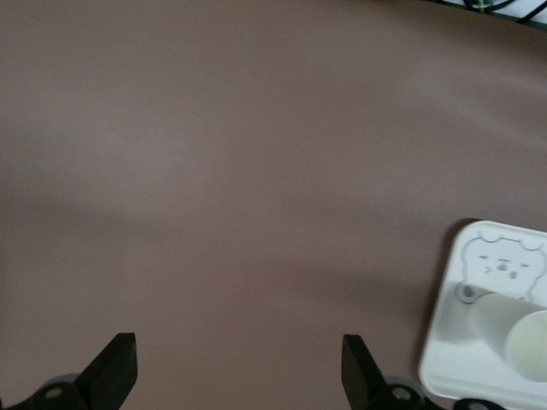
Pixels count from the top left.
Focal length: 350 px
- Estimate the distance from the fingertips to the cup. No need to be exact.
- Approximately 32cm
